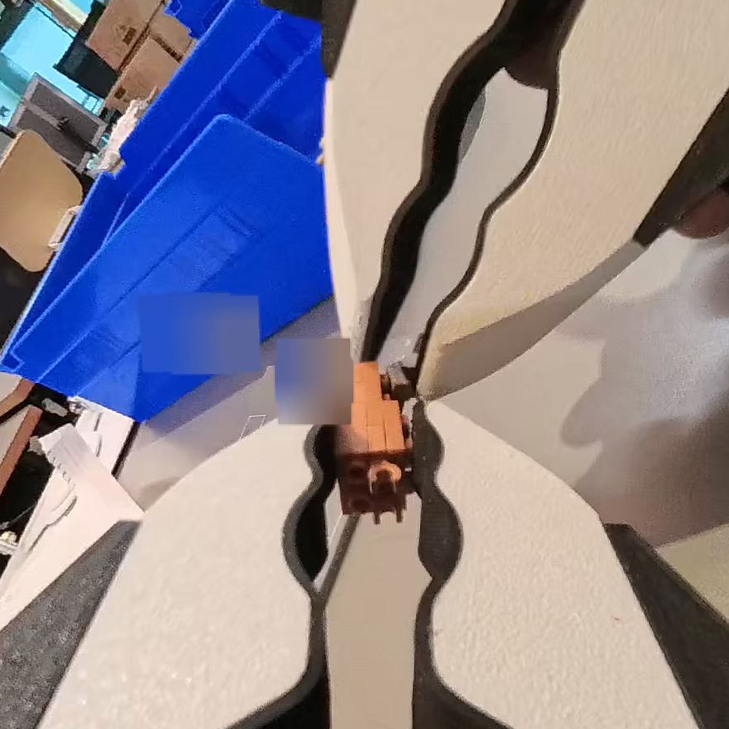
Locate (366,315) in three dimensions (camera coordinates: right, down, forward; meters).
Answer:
(0.001, -0.008, 0.143)

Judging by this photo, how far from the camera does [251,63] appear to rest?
0.496 m

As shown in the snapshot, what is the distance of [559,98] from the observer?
0.387ft

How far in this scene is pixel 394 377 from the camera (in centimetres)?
14.6

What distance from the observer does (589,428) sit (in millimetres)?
192

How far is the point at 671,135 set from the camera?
0.112 metres

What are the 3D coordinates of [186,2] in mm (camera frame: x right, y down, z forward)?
(-177, -352, 741)

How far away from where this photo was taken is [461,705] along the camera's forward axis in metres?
0.063

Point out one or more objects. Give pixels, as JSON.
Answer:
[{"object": "small brown-orange brick assembly", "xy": [375, 437]}]

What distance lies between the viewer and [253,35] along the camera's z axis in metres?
0.484

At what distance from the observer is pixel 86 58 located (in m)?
2.949
